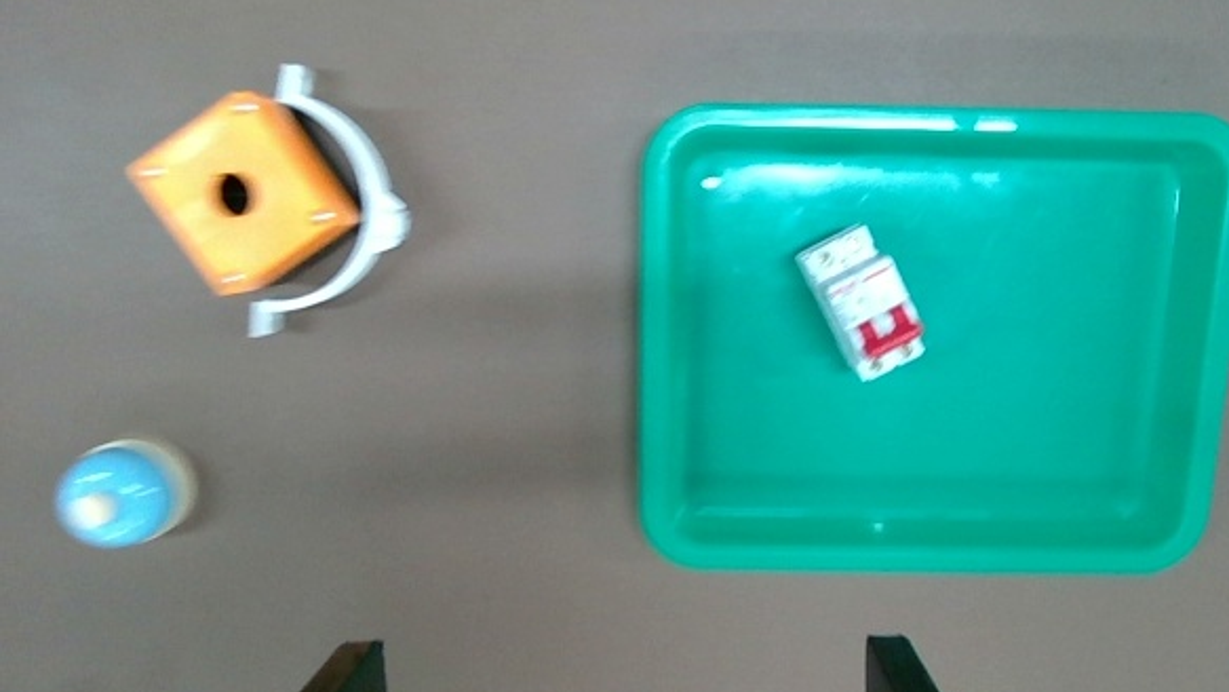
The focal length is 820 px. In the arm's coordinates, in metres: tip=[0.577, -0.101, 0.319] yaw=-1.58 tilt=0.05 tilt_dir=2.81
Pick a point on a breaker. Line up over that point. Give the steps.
Breaker: at (863, 306)
Spot straight below the gripper: (663, 375)
Error right in the image ≈ 0.102 m
Error up in the image ≈ 0.043 m
Image right, in the arm's axes = (cos(yaw), sin(yaw)) = (cos(-1.58), sin(-1.58)) = (-0.009, -1.000)
Image up, in the arm's axes = (-sin(yaw), cos(yaw)) = (1.000, -0.009)
Move = error right · image right + error up · image up = 0.102 · (-0.009, -1.000) + 0.043 · (1.000, -0.009) = (0.042, -0.102) m
Target = tip + move = (0.577, -0.101) + (0.042, -0.102) = (0.619, -0.203) m
Distance to move = √(0.042² + (-0.102)²) = 0.110 m
Lined up already (within 0.02 m)? 0.110 ≥ 0.02, so no
